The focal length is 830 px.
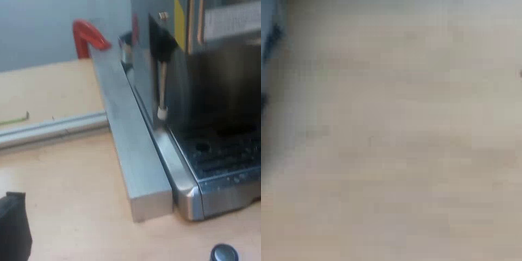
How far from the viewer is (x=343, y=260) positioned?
1.231 ft

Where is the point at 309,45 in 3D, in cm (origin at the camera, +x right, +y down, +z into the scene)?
(-4.5, -4.7, 46.5)

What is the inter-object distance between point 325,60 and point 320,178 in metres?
0.078

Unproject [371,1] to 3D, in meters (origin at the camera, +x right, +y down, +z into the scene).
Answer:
(-0.011, -0.073, 0.478)

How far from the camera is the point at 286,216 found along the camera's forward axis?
39.6 centimetres

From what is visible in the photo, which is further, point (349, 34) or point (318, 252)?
point (349, 34)

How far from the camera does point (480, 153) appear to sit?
0.397 meters

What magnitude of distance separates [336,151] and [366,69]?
0.178ft

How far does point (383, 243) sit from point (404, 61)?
0.366ft

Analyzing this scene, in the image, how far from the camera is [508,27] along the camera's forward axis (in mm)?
447

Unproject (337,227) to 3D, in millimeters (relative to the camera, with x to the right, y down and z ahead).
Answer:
(-24, 45, 387)

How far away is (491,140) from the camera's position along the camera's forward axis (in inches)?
15.78

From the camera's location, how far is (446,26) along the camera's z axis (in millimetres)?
456

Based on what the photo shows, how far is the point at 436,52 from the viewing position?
44.4 cm

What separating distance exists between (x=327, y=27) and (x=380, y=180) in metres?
0.112

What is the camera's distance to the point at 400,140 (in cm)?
41.2

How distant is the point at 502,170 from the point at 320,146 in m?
0.093

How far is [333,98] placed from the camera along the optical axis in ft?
1.435

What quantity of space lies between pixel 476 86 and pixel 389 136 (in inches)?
2.06
